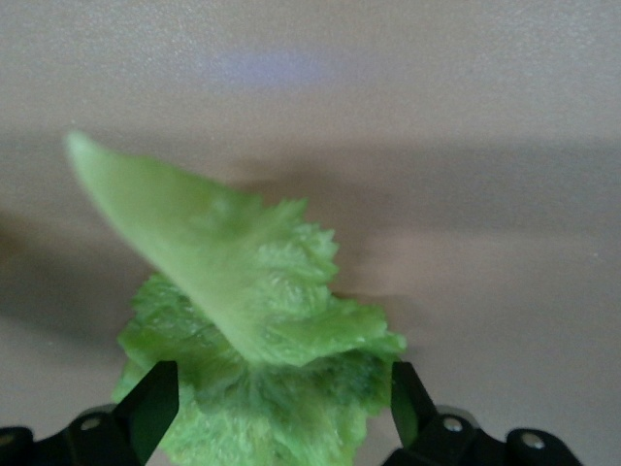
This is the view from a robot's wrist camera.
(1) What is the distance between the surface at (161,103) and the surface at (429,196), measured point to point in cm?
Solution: approx. 9.5 centimeters
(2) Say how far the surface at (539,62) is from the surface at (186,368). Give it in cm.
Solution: approx. 15.8 centimeters
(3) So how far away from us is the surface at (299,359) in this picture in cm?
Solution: approx. 12.0 centimeters
